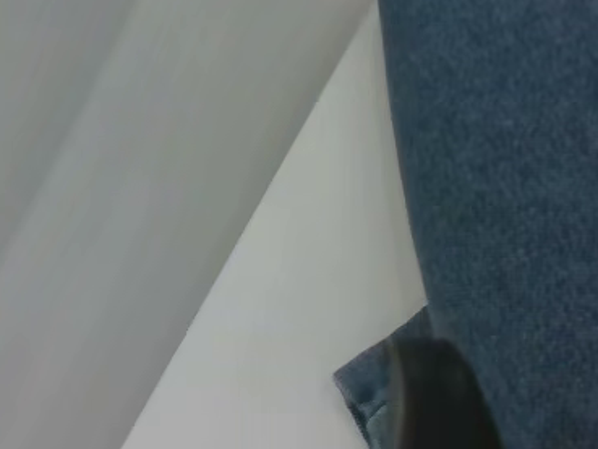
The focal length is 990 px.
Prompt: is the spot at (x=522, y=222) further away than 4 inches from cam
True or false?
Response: True.

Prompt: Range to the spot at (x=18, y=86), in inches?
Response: 12.2 inches.

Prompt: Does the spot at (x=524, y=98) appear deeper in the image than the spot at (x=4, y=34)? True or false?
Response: False.

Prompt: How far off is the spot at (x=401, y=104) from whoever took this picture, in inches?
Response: 9.6 inches.

